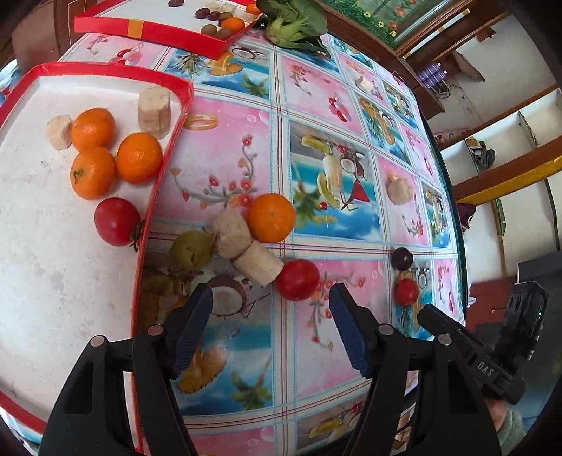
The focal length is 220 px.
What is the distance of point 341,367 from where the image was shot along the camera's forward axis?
0.171 metres

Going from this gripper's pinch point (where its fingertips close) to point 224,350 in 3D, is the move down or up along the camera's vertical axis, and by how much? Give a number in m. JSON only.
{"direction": "down", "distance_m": 0.052}

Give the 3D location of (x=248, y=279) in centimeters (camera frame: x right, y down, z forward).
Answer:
(-1.6, 3.6, 15.7)

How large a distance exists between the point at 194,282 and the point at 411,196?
0.278 metres

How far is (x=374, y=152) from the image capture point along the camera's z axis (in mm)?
274

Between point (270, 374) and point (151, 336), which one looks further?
point (270, 374)

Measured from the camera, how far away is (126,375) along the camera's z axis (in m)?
0.098

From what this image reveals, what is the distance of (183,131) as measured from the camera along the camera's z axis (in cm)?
16.2

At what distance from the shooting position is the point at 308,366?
158 mm

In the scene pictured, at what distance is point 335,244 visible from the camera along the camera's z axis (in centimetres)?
20.1

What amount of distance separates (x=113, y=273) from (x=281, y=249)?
12.8 centimetres

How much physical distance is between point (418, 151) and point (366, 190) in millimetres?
283

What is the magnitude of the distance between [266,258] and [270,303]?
0.135 feet

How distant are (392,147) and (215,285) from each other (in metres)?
0.349

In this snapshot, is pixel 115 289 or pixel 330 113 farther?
pixel 330 113

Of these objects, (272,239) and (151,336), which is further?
(272,239)

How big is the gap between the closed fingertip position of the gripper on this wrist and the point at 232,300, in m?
0.036

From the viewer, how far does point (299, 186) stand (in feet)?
0.652

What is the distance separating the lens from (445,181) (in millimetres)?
427

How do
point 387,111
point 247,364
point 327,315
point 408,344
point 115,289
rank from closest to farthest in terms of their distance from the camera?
point 408,344
point 115,289
point 247,364
point 327,315
point 387,111

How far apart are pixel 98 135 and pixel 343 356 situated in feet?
0.896

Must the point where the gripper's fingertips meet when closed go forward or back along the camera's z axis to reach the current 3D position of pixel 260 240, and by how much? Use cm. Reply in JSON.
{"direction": "forward", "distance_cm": 2.1}

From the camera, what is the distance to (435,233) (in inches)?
12.50

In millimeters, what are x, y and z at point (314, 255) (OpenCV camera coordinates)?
(40, 22, 188)

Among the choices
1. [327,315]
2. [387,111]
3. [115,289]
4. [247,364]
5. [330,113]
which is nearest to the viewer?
[115,289]

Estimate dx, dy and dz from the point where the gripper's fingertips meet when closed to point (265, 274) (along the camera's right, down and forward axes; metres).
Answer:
(-0.003, -0.005, 0.010)

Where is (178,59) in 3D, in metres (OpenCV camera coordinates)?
(-0.107, -0.199, 0.176)
